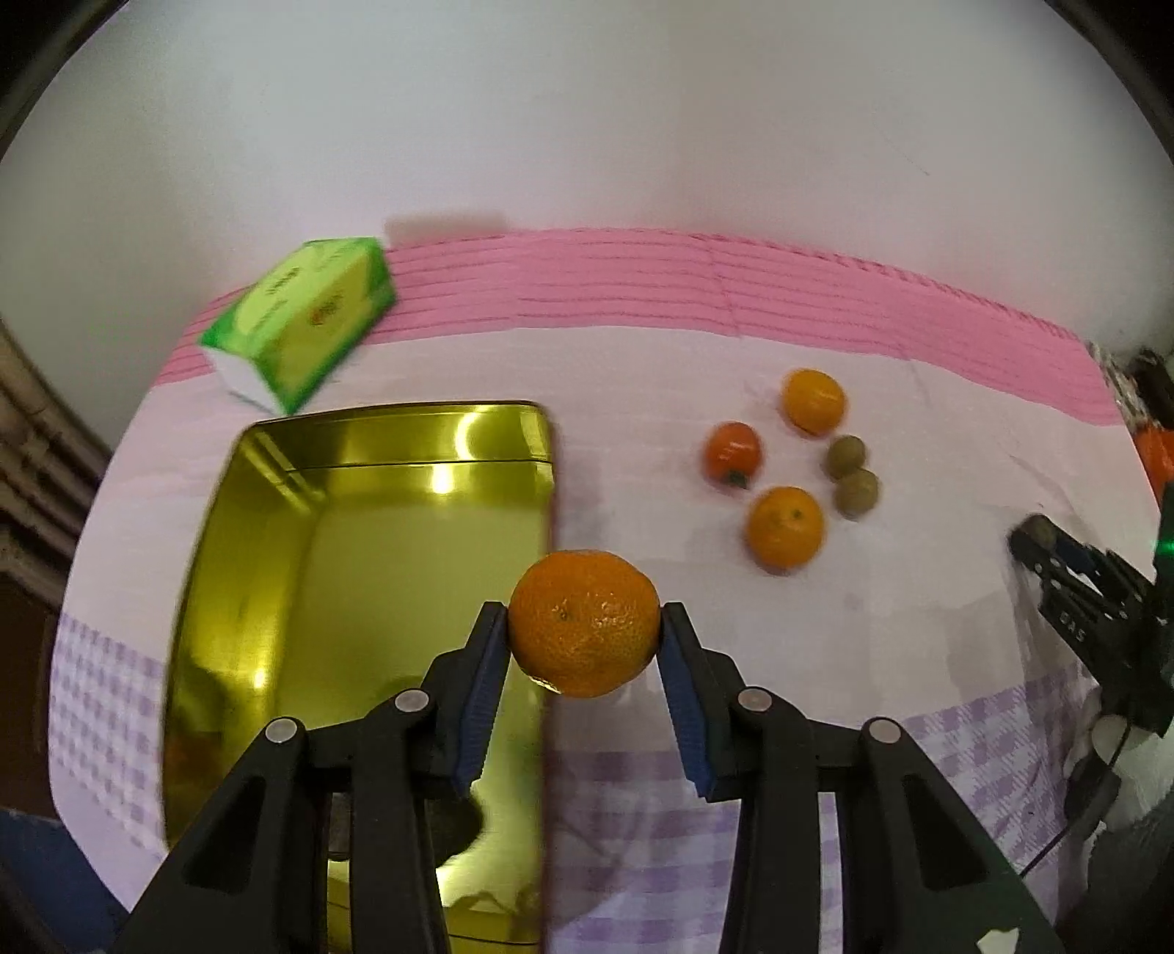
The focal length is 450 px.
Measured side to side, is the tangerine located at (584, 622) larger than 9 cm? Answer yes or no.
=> No
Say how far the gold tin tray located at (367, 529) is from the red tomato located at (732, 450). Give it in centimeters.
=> Somewhere around 18.5 cm.
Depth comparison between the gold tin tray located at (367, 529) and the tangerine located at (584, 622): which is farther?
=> The gold tin tray is farther.
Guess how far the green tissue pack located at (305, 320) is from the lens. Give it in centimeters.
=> It's 23.7 cm away.
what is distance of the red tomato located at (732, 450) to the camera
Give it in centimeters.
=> Looks like 20.5 cm.
